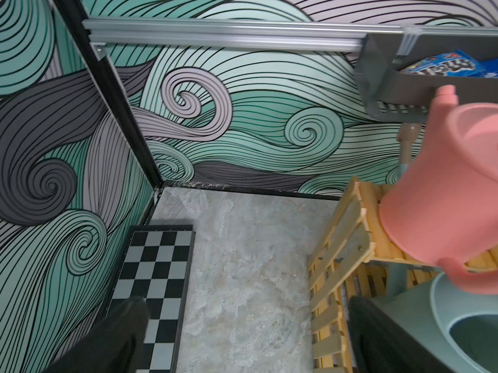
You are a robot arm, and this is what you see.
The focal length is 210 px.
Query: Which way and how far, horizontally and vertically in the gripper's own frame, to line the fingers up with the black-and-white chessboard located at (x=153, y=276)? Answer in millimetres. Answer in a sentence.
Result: The alignment correction needed for the black-and-white chessboard located at (x=153, y=276) in gripper coordinates is 198 millimetres to the left and 281 millimetres down.
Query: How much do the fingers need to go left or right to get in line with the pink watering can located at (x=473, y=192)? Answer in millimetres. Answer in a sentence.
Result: The arm's lateral step to align the jaws with the pink watering can located at (x=473, y=192) is 171 millimetres to the right.
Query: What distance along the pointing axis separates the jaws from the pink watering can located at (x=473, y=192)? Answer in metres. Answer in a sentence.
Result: The approach-axis offset between the TCP and the pink watering can located at (x=473, y=192) is 0.079 metres.
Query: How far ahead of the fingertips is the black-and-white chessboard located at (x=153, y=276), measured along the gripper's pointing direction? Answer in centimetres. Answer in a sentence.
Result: The forward offset of the black-and-white chessboard located at (x=153, y=276) from the gripper's fingertips along the gripper's pointing direction is 26.4 centimetres.
